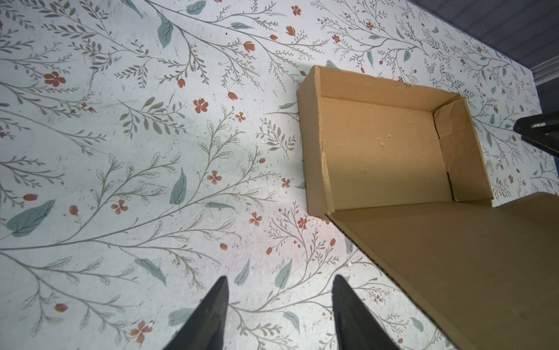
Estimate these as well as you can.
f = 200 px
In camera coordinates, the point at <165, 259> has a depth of 18.5 cm.
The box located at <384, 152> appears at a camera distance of 30.1 cm.
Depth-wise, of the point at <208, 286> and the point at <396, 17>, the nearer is the point at <208, 286>.
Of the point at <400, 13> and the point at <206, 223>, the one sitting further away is the point at <400, 13>.
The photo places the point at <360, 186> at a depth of 27.4 cm.
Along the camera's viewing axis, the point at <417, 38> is 39.4 cm out.
